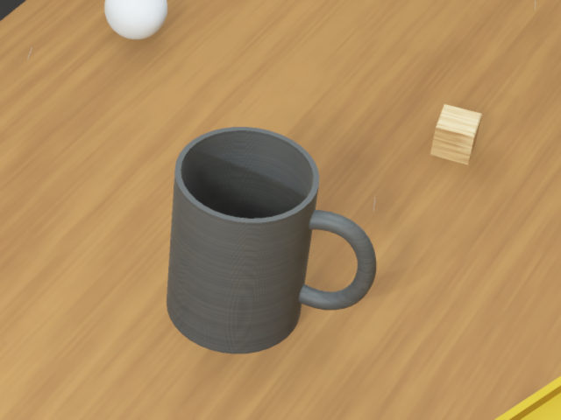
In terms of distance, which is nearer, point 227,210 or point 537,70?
point 227,210

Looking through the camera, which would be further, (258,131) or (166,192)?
(166,192)

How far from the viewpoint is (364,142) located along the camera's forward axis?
100.9cm

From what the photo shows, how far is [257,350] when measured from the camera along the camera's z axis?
87.4 centimetres

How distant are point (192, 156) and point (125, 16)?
214 mm

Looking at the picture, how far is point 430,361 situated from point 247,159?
14.4 centimetres

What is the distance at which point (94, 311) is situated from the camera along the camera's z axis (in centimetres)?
88.5

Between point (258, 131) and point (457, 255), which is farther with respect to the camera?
point (457, 255)

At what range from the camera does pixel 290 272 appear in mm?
846

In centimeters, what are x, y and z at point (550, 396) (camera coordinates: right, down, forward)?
(14.0, 9.7, 86.3)

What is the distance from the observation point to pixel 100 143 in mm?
986

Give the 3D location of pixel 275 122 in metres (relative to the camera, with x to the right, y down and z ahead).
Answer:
(-0.003, -0.053, 1.015)

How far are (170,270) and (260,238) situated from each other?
2.88 inches

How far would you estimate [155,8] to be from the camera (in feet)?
3.414

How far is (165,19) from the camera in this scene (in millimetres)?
1055

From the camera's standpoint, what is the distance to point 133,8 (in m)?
1.035

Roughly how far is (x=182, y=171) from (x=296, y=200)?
6.6 cm

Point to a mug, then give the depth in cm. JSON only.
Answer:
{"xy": [251, 260], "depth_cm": 82.6}
